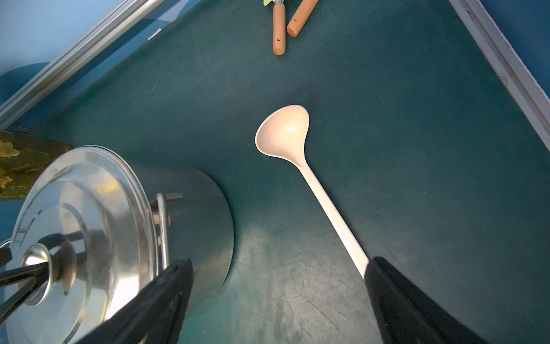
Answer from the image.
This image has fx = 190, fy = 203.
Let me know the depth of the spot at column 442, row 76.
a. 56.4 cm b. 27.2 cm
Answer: b
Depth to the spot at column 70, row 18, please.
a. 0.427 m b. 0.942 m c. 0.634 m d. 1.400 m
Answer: a
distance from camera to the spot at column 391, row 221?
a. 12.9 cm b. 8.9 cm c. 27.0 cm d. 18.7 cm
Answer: c
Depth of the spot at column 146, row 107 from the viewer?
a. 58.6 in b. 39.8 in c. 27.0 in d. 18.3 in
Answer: d
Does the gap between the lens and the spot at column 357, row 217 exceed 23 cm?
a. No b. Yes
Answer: b
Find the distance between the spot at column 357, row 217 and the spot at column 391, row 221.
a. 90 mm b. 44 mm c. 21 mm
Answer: b
